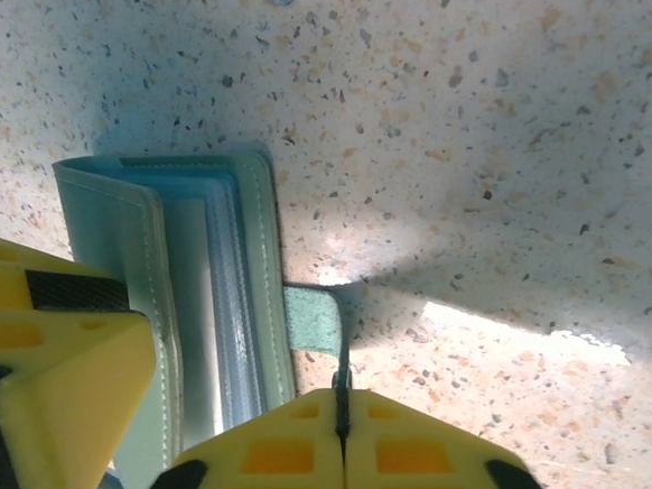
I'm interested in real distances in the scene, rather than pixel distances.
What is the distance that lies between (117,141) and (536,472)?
0.541 feet

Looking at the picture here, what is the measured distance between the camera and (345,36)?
4.15 inches

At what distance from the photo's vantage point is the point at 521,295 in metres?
0.106

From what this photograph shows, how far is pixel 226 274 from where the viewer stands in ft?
0.380

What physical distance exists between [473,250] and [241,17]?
0.279 ft

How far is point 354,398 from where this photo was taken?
0.274 ft

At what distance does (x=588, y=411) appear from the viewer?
107mm

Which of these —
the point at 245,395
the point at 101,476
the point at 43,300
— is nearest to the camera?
the point at 101,476

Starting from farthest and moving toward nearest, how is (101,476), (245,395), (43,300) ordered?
(245,395) > (43,300) > (101,476)

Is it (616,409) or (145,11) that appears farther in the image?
(145,11)

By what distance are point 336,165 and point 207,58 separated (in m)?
0.048

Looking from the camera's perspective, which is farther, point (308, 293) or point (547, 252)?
point (308, 293)

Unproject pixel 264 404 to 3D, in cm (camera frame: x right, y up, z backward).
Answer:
(-1.8, -4.8, -13.1)

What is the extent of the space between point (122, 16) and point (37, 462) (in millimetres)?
122

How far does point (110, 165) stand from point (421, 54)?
104mm

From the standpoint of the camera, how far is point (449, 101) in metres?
0.100

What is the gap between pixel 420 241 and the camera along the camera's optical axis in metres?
0.113

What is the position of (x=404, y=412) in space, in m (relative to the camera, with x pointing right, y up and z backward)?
(0.014, -0.030, -0.078)

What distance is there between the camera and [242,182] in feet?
0.397

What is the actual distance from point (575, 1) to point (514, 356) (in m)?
0.081

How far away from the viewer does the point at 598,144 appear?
8.9 centimetres

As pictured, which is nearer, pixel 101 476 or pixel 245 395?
pixel 101 476

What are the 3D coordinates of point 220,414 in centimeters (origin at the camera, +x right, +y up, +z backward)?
(-2.9, -4.7, -12.1)
